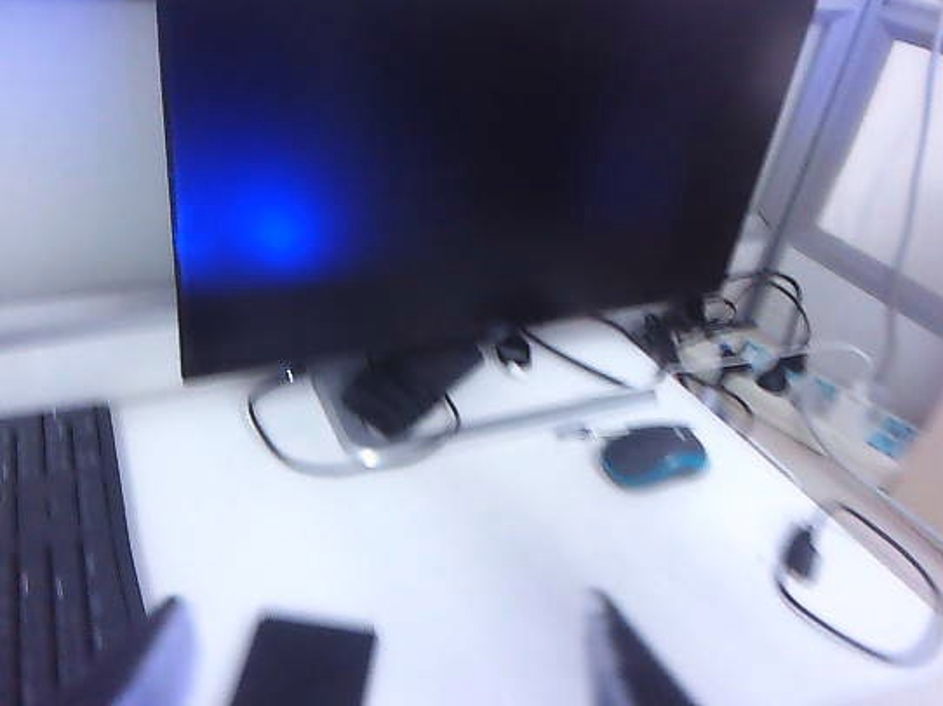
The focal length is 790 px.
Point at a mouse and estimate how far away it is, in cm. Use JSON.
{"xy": [651, 454], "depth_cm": 68.5}
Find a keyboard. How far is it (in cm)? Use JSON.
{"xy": [2, 637], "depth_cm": 9.0}
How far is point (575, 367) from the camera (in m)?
0.827
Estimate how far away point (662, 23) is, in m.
0.615
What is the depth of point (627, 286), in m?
0.758
